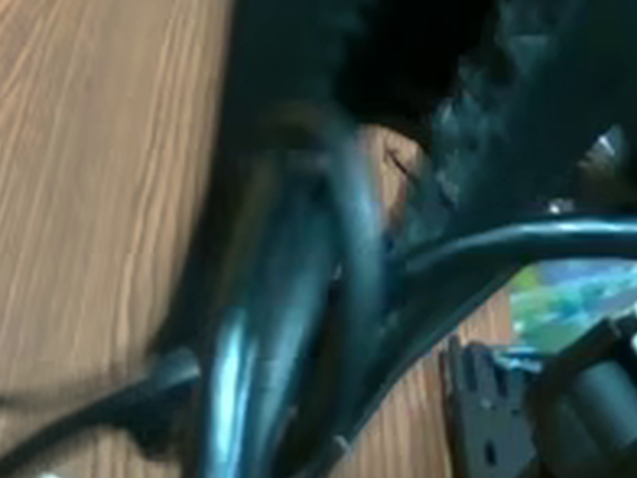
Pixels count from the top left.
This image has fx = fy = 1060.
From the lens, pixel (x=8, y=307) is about 58.0cm away.
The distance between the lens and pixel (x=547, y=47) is 12.0cm.
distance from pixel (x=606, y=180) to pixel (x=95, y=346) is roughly 45.9cm
